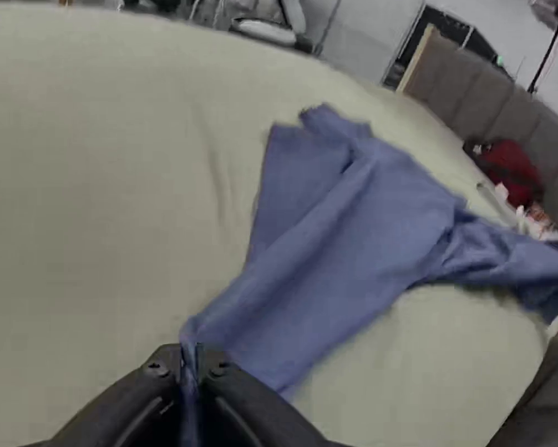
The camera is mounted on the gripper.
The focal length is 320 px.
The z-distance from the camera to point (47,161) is 20.6 cm.
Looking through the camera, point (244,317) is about 16.5 cm away.
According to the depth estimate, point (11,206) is 16.2 cm from the camera.
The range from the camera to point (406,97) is 131.4 cm.
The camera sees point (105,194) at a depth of 21.1 cm.
